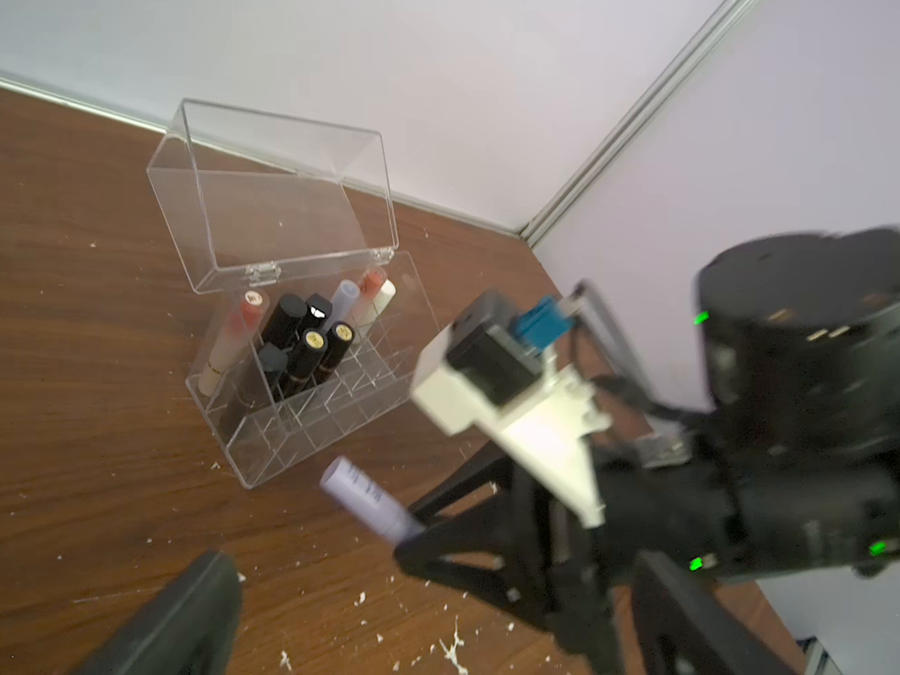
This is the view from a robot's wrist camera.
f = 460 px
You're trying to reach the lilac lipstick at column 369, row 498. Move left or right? Left!
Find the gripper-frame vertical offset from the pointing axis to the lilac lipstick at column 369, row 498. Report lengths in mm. 104 millimetres down.
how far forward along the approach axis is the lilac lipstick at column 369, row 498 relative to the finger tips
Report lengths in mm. Approximately 107 millimetres.
